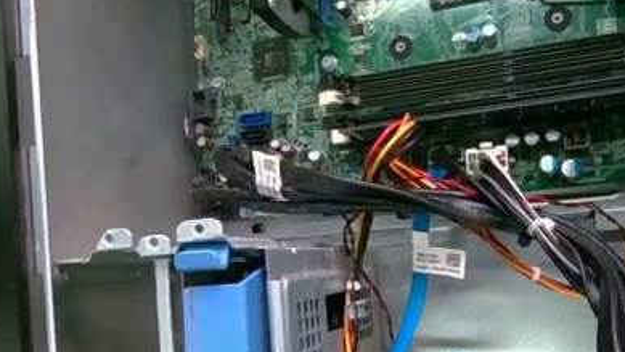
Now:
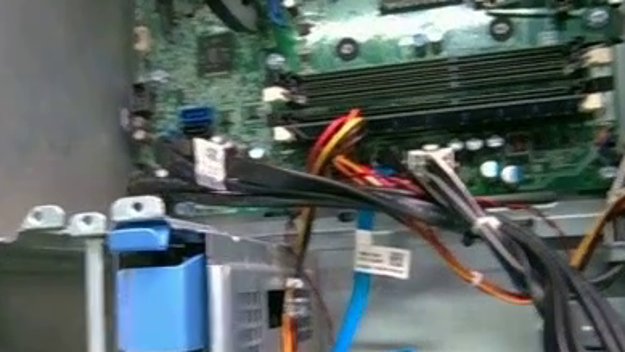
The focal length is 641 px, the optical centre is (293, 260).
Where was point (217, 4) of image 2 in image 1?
[269, 14]
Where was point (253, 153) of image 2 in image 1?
[310, 155]
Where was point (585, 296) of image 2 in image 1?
out of view
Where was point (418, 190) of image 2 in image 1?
[473, 192]
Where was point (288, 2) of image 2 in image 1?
[340, 4]
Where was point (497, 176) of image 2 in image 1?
[555, 170]
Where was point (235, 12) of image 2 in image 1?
[287, 20]
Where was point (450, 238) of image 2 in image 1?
[506, 238]
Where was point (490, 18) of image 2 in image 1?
[546, 8]
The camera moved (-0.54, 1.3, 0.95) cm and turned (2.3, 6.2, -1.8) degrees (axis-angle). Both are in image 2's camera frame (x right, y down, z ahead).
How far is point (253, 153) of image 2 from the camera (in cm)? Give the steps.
In image 1: (310, 155)
Lens distortion: small
With the camera's turn undone = (310, 155) rotated by (-2.3, -6.2, 1.8) degrees = (244, 181)
Shift in y = 181 - 153 = 28 px
Pixels from centre = 181 - 260 = -79 px
Depth = (focal length × move down - pixels from centre × move ahead) / shift = (641 × 1.3 - (-79) × 0.95) / 28 = (833.3 - (-75.05)) / 28 = 908.35 / 28 = 32.4 cm
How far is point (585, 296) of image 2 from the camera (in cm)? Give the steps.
In image 1: out of view, so can't triangulate
Depth ≈ 22.1 cm
